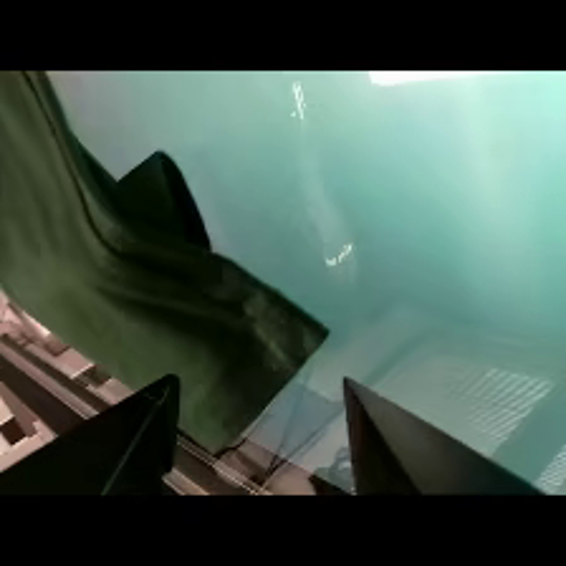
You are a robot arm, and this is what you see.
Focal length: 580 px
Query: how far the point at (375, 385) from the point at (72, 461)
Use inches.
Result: 4.9 inches
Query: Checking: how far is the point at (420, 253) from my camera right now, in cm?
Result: 15.9 centimetres
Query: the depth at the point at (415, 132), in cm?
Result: 13.9 centimetres
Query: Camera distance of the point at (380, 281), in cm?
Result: 17.8 centimetres
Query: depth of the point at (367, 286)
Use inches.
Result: 7.2 inches
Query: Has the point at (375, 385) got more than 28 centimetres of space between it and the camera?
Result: nope
